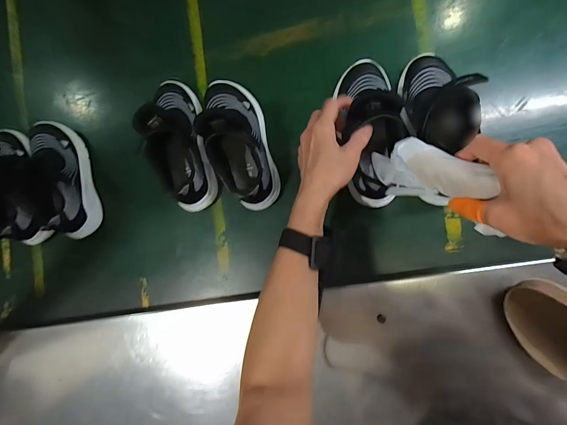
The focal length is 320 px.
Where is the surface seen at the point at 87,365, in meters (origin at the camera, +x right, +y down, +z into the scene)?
(-0.514, 0.403, 0.834)

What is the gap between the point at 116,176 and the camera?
586 millimetres

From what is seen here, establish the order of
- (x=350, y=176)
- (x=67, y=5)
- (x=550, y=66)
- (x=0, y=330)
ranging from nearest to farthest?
1. (x=350, y=176)
2. (x=550, y=66)
3. (x=0, y=330)
4. (x=67, y=5)

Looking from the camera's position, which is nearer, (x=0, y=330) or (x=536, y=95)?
(x=536, y=95)

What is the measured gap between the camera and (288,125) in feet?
1.630

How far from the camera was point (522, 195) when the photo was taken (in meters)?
0.246

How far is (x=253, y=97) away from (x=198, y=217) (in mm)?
211

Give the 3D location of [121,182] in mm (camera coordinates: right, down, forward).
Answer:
(-303, -56, 594)

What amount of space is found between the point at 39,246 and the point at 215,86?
0.407 metres

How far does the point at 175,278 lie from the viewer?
529mm

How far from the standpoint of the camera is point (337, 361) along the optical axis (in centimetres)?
44.0

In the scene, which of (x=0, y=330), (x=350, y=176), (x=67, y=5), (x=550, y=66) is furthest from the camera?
(x=67, y=5)

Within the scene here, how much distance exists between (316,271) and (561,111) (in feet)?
1.326

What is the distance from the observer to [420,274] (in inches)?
18.32

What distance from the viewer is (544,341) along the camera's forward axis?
376 mm

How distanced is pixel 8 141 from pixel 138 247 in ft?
0.918

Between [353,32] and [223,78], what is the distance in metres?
0.210

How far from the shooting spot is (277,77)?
1.634ft

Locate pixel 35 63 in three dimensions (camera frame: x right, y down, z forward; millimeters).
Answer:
(-469, -281, 600)

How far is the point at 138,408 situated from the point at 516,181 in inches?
22.84

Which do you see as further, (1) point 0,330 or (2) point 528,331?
(1) point 0,330

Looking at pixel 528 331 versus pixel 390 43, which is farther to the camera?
pixel 390 43

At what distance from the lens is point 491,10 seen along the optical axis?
43.7 centimetres
